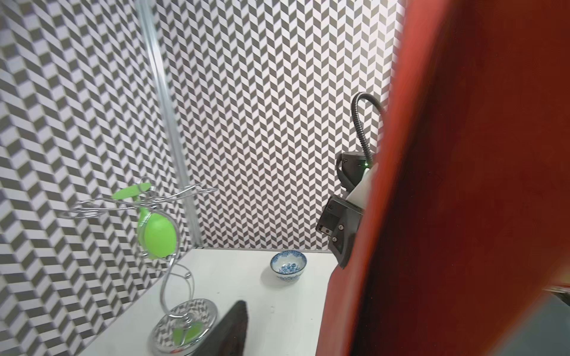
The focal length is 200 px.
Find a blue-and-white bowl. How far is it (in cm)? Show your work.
Position in the image: (288, 263)
Edges: (281, 280), (293, 250)
Span in the image = sqrt((293 - 281)^2 + (280 - 250)^2) = 32 px
Actual span ≈ 10.7 cm
Depth = focal length * actual span / span in the image = 200 * 10.7 / 32 = 66.9 cm
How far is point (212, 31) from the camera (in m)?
0.65
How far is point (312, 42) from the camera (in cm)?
64.1
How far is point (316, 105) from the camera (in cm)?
69.9
